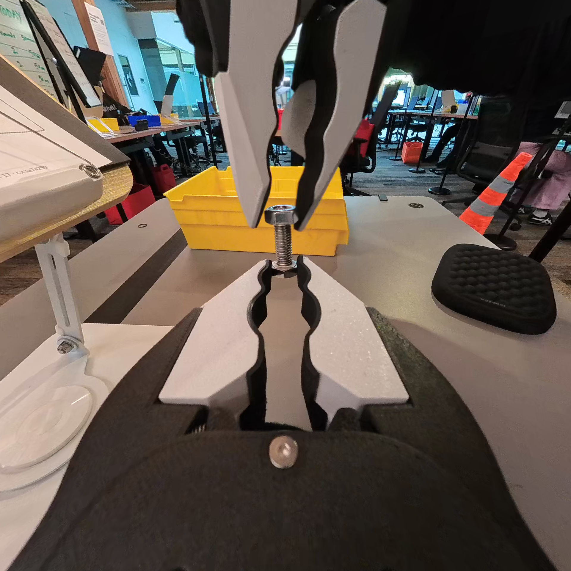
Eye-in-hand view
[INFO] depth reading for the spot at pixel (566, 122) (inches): 57.4
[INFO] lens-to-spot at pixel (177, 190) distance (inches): 16.0
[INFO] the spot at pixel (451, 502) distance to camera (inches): 1.7
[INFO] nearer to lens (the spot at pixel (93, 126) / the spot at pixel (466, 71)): spot at pixel (466, 71)
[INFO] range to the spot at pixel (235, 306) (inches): 3.7
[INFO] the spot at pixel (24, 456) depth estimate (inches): 6.9
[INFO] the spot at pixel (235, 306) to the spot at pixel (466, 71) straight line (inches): 10.6
